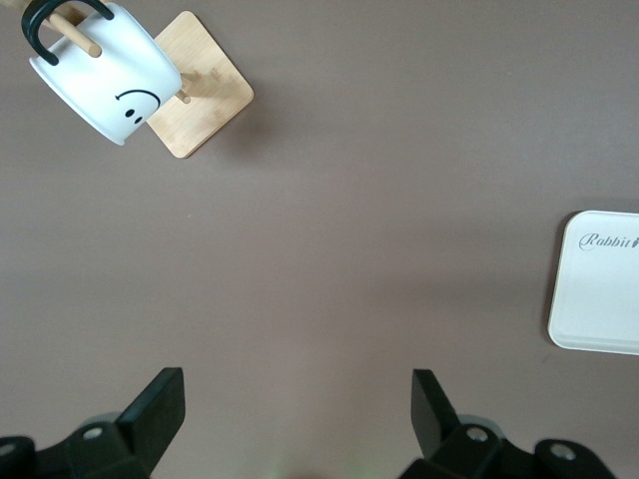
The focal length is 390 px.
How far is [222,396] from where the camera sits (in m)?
0.676

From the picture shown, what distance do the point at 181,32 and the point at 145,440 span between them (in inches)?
24.07

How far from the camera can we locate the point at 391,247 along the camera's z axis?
615mm

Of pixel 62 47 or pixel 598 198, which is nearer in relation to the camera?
pixel 62 47

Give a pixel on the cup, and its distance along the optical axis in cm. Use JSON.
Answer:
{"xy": [105, 75], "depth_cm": 31.5}

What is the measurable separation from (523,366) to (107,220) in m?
0.729

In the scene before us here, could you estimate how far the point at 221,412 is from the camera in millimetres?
681

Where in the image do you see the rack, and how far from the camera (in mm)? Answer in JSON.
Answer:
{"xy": [200, 90], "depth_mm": 586}

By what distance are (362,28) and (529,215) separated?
377 millimetres

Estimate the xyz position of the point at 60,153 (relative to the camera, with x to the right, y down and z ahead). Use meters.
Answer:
(-0.430, -0.148, 0.628)

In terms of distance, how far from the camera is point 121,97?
32.8 cm

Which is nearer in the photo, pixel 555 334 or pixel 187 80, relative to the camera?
pixel 187 80

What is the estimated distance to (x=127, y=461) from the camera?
0.087 m

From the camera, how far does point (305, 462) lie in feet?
2.249

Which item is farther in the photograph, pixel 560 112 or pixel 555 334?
pixel 555 334

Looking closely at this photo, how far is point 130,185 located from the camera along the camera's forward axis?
628 millimetres

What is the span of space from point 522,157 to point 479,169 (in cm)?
6.5

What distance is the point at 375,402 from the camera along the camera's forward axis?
658 mm

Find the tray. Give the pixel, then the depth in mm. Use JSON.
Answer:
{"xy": [600, 284], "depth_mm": 595}

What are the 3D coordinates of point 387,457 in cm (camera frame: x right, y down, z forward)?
(11.4, 37.5, 67.3)
